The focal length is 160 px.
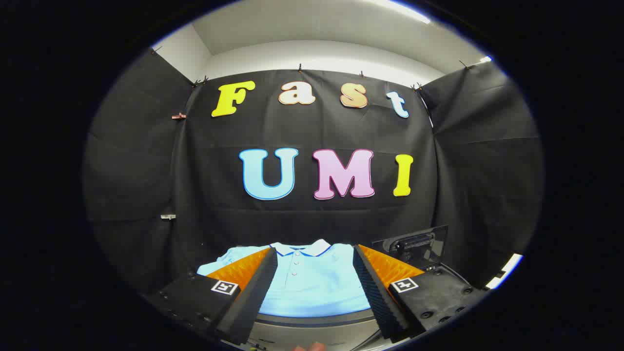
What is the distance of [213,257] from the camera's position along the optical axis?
773 mm

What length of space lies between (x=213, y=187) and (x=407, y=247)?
99.5cm

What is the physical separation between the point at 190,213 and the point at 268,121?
2.673 feet

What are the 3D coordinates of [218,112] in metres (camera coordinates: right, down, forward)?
(-0.636, -0.520, 0.811)

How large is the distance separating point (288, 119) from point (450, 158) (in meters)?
1.186

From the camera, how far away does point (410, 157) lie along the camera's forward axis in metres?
0.954

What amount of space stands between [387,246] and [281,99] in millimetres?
1040

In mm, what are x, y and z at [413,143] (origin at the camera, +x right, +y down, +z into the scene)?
(707, -317, 962)

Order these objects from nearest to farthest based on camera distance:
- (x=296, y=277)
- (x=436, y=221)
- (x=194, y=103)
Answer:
(x=296, y=277), (x=194, y=103), (x=436, y=221)

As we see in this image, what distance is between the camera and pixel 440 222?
906 mm

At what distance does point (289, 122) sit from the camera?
870 millimetres

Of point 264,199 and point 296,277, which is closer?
point 296,277

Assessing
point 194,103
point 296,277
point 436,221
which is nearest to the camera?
point 296,277

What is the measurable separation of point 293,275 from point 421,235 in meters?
0.450

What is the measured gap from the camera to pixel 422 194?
954mm

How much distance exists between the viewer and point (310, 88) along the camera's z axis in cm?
89.3

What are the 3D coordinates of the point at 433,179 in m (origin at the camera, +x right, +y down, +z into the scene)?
(0.888, -0.025, 0.966)

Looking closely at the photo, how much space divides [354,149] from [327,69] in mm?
771

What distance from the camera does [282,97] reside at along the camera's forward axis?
0.869m

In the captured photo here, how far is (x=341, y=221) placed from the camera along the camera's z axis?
888 mm

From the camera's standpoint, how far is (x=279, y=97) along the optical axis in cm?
86.6

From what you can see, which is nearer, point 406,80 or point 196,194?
point 196,194
